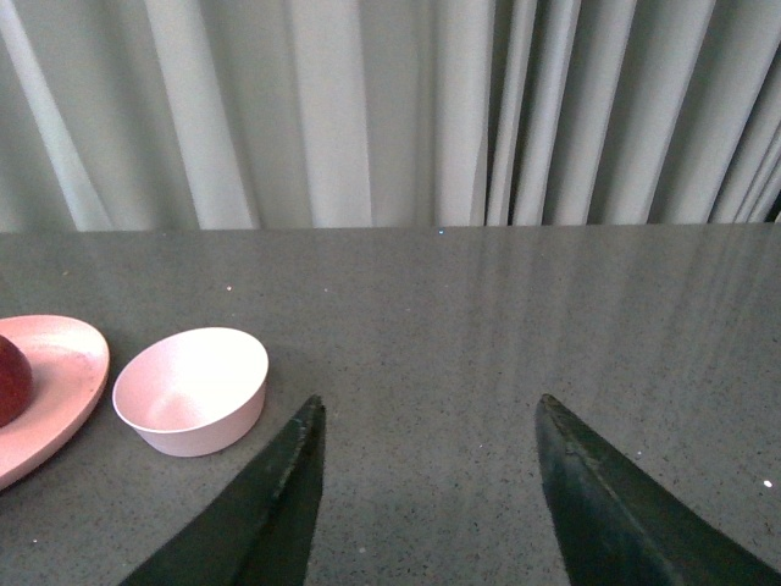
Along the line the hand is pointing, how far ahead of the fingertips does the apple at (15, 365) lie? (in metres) 0.24 m
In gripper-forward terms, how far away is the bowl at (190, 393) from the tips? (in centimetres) 25 cm
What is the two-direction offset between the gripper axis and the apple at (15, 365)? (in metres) left by 0.32 m, down by 0.18 m
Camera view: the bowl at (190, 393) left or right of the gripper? left
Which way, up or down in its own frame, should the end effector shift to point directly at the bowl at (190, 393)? down
